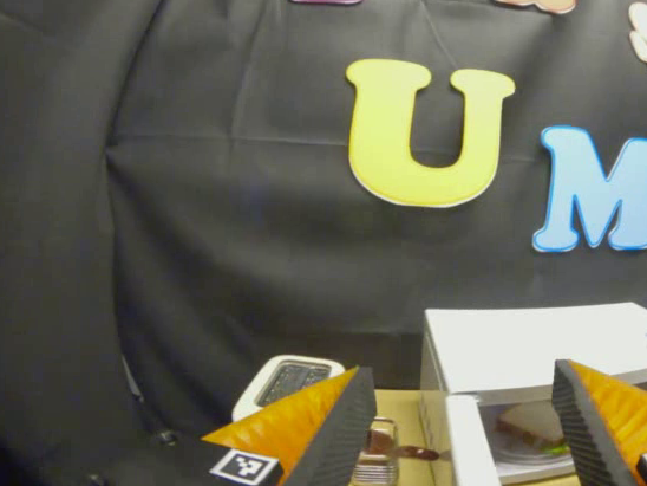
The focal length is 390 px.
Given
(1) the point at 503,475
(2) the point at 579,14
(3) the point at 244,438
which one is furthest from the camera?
(2) the point at 579,14

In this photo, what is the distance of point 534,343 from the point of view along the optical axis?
0.47 meters

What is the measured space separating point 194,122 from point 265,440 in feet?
2.52

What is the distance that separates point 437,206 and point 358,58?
400 mm

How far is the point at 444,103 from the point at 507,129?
6.16 inches

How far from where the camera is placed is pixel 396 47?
0.71 m

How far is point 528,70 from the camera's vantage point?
687 mm

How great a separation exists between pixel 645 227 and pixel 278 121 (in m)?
0.94

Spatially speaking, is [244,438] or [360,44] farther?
[360,44]

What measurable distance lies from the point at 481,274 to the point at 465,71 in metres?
0.51

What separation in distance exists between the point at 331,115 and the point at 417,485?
2.596 feet

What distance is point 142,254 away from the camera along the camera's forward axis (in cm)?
77.8

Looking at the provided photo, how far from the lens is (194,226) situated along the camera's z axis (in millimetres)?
764

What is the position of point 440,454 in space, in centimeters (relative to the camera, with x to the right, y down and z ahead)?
(11.4, 30.1, 38.5)

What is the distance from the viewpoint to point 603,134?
2.250 feet

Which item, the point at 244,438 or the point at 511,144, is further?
the point at 511,144

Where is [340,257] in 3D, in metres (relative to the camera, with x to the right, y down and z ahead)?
(0.033, 0.032, 0.760)

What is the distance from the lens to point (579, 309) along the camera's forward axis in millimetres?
582

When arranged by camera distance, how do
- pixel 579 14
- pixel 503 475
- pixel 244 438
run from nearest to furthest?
pixel 244 438, pixel 503 475, pixel 579 14

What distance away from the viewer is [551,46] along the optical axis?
2.182ft

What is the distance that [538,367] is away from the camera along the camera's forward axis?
15.69 inches

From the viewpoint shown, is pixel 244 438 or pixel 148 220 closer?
pixel 244 438

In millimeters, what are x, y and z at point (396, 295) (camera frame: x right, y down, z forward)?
(145, 123, 766)
